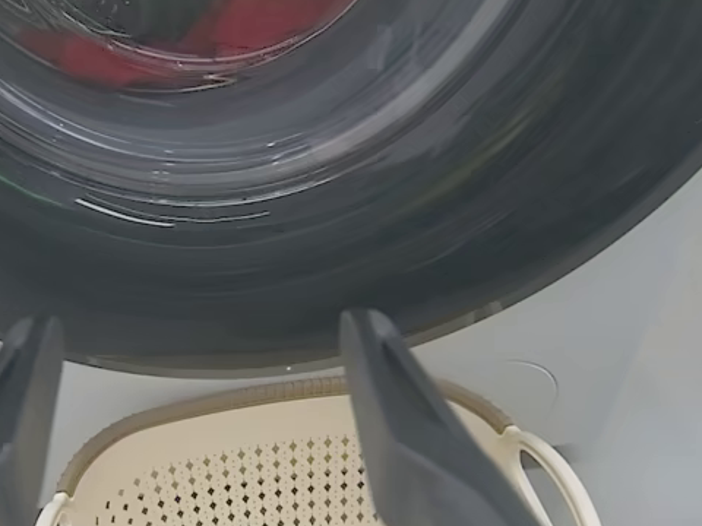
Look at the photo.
the point at column 89, row 63 depth value - 37cm
estimated depth of the point at column 135, row 60 - 37cm
closer one (the point at column 616, row 421, the point at column 442, row 100) - The point at column 442, row 100
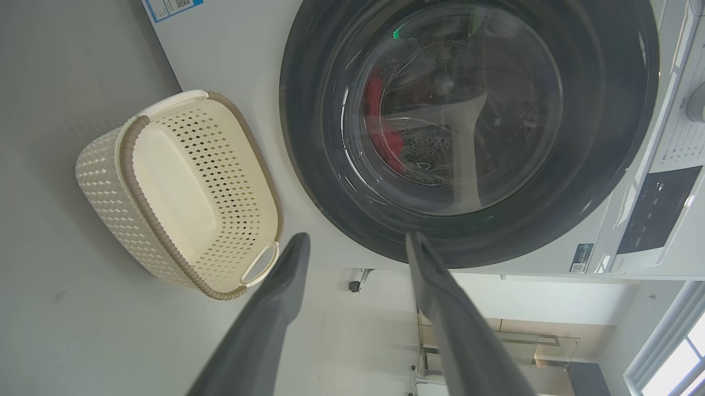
the point at column 148, row 352 depth value - 41cm
estimated depth of the point at column 65, row 358 - 30cm
closer one (the point at column 64, row 366, the point at column 160, row 331) - The point at column 64, row 366
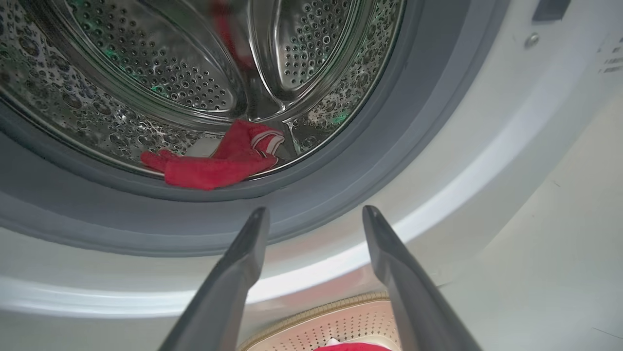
the point at column 117, row 210 depth value - 16cm
estimated depth of the point at column 62, row 229 - 14cm
closer one (the point at column 232, row 228, the point at column 568, row 274) - The point at column 232, row 228
